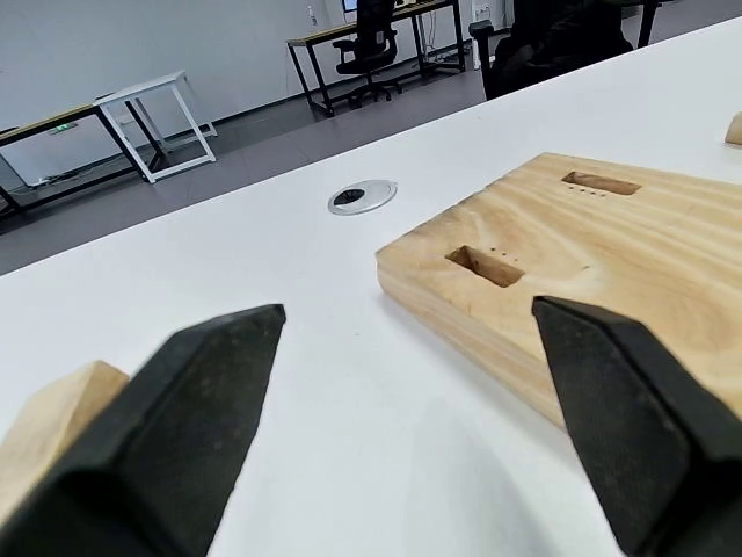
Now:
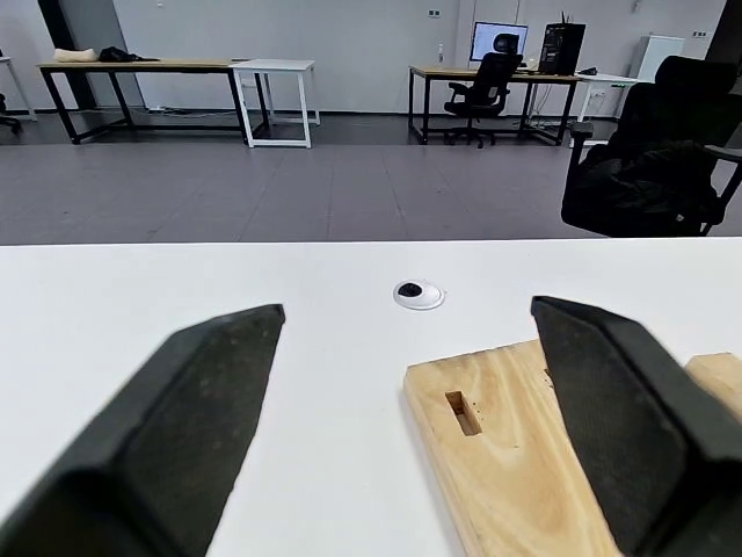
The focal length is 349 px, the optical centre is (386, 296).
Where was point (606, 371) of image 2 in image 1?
on the gripper
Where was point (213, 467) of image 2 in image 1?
on the gripper
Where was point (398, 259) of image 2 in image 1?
[327, 176]
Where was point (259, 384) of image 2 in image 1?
on the gripper
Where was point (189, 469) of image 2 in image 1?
on the gripper
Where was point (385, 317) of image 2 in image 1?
[332, 234]
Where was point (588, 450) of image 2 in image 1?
on the gripper
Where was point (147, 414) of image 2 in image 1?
on the gripper
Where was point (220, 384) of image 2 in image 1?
on the gripper
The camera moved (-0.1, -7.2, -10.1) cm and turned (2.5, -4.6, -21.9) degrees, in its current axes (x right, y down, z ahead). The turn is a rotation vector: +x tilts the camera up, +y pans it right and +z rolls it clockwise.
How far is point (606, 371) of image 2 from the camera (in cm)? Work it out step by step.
In image 1: it moves with the camera, so can't triangulate
Depth ≈ 6.5 cm
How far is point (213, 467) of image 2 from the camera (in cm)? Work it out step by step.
In image 1: it moves with the camera, so can't triangulate
Depth ≈ 6.4 cm
